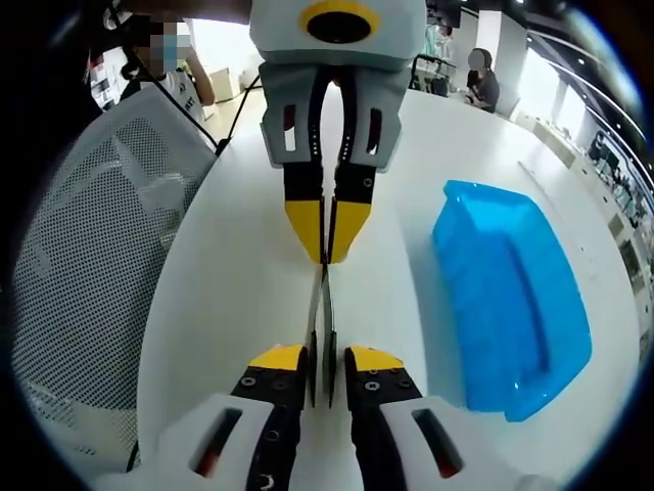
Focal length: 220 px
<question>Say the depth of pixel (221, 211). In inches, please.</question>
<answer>about 7.6 inches</answer>
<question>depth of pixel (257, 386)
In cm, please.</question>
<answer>about 6.5 centimeters</answer>
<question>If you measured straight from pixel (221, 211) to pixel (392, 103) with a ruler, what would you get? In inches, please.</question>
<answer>about 7.0 inches</answer>
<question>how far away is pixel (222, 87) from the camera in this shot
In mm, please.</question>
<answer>about 2646 millimeters</answer>
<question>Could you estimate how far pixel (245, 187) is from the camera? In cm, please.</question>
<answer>about 21.4 centimeters</answer>
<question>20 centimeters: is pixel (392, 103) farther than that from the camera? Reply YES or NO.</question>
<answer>NO</answer>
